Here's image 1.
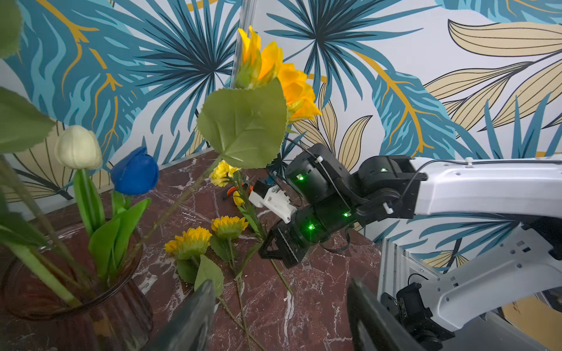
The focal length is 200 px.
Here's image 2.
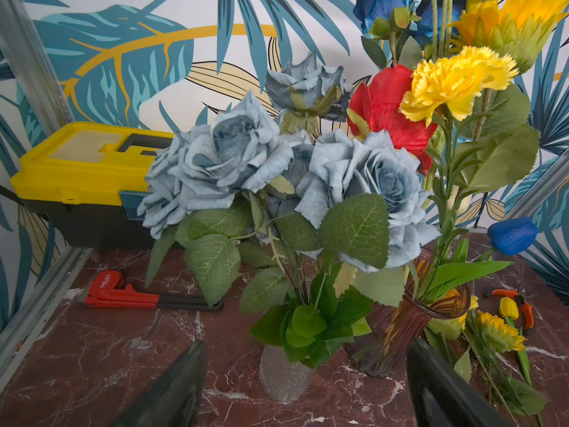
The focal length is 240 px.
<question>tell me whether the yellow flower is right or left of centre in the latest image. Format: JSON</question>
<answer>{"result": "right"}</answer>
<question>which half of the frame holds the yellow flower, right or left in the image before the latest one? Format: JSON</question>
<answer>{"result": "left"}</answer>
